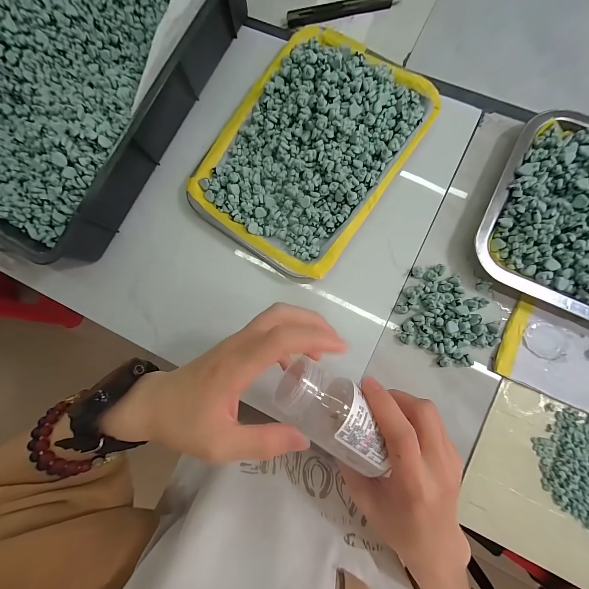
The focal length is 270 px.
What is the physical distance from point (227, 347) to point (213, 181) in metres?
0.21

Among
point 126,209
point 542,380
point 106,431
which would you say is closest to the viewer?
point 106,431

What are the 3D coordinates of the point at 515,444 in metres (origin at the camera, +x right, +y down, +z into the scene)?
(0.213, 0.145, 0.258)

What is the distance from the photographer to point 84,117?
28.1 cm

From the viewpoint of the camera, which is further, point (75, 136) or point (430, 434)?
point (75, 136)

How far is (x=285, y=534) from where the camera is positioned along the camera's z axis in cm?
19.7

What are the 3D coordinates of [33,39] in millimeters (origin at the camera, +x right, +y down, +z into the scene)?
(-303, -296, 311)

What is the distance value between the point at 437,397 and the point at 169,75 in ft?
1.39

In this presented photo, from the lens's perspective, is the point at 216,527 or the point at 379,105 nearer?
the point at 216,527

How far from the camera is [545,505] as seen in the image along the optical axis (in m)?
0.25

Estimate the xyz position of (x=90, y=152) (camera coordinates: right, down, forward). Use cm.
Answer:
(-20.1, -14.0, 26.4)

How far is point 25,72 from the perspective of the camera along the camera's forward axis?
0.32m

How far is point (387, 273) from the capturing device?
28.6 cm

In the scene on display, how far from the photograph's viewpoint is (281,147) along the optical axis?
0.923 ft

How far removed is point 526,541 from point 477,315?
0.21 meters

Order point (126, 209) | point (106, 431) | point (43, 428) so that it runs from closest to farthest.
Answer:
point (106, 431) < point (43, 428) < point (126, 209)

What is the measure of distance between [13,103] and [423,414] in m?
0.56

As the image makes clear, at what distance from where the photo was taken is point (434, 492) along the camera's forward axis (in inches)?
6.70

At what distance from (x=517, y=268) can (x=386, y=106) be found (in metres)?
0.21

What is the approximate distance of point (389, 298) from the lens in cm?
28.5

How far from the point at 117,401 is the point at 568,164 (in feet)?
1.46

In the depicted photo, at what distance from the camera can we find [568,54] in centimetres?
30.0

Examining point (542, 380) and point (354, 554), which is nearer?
point (354, 554)
